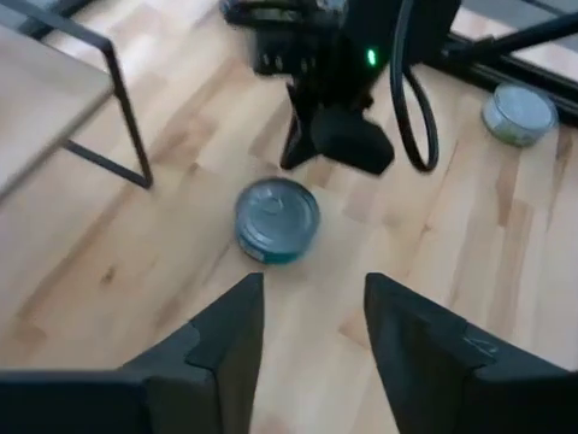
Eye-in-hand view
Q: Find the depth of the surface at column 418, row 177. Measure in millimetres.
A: Depth: 471 millimetres.
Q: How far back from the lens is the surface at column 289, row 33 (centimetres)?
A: The surface at column 289, row 33 sits about 28.5 centimetres away.
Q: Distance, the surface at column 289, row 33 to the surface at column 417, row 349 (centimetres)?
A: About 26.5 centimetres, straight-line.
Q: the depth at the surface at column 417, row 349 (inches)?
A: 2.9 inches, roughly.
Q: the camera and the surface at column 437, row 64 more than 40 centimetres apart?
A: yes
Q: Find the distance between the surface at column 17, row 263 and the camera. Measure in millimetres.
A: It's about 357 millimetres away.
